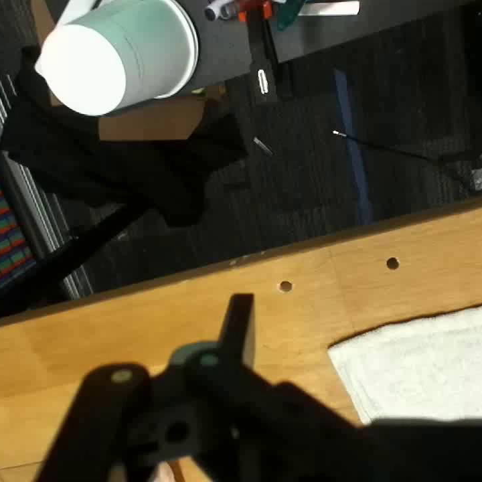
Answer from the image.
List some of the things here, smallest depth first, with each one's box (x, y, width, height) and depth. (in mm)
1. white paper cup: [39, 0, 158, 116]; 327 mm
2. black clamp: [246, 9, 47, 95]; 403 mm
3. cardboard box: [30, 0, 194, 141]; 986 mm

